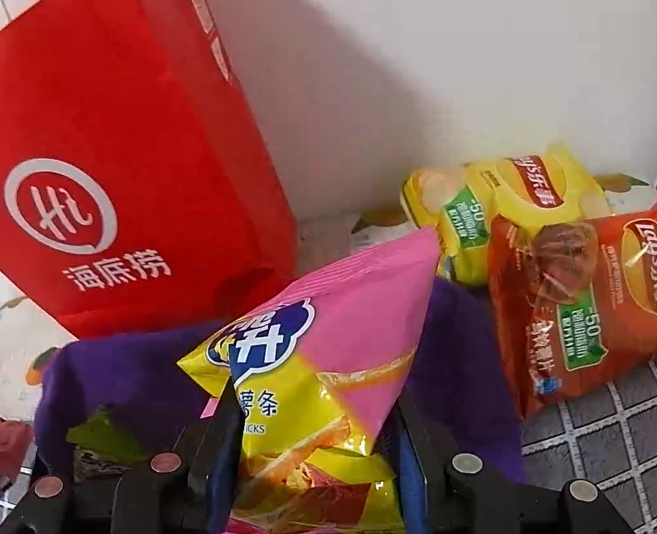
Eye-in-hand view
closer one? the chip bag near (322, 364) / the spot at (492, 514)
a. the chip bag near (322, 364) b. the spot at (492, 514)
b
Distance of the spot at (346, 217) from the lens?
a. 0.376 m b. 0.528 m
a
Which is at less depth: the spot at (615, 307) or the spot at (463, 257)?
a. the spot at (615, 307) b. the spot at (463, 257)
a
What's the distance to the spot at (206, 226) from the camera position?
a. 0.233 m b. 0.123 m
a
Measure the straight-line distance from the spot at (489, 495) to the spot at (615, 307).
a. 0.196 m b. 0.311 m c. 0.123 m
a
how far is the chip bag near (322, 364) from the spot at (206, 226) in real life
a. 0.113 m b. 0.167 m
b
